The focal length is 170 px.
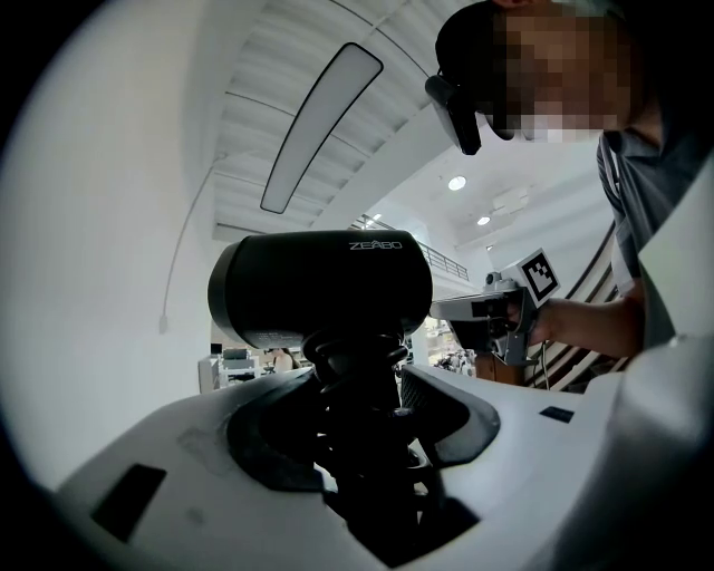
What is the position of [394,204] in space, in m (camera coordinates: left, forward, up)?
(-1.084, 4.773, 2.480)

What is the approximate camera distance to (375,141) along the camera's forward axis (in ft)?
3.421

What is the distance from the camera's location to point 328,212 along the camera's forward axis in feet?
5.701

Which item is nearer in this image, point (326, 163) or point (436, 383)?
point (436, 383)

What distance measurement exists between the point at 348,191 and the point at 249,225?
132.9cm

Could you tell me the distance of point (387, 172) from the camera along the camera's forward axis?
1.172 meters

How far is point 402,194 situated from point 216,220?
4637mm

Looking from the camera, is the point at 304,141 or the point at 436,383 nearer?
the point at 436,383

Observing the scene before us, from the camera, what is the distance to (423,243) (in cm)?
522.3

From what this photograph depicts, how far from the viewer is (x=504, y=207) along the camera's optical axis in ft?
16.572

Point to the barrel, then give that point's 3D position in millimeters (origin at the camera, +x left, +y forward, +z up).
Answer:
(324, 290), at (21, 99, -3)

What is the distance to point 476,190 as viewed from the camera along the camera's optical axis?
450.3cm

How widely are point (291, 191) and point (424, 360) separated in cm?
365.6

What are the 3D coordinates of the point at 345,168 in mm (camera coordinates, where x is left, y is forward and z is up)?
(115, 1281, 1012)

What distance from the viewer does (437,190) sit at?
458.2 cm

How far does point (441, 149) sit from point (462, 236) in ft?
24.306

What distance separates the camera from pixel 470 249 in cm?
695.2

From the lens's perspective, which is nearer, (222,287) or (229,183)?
(222,287)
